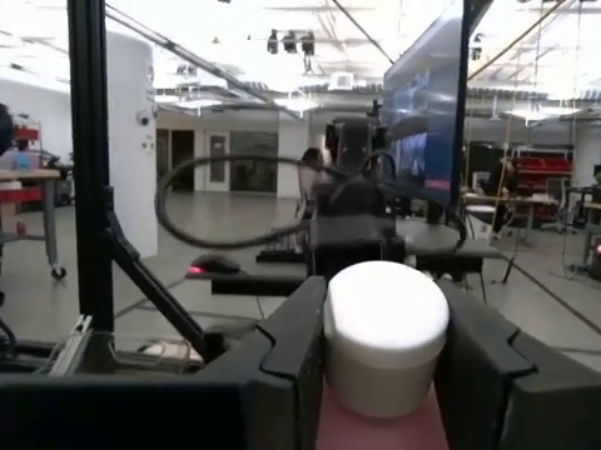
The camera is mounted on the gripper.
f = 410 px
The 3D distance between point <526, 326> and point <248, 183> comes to 3.8m.
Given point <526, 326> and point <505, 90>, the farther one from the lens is point <505, 90>.
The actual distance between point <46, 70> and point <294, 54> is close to 3.0m.
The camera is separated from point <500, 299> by 3.5m.
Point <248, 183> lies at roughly 5.5m from the camera.
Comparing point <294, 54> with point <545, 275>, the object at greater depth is point <294, 54>.
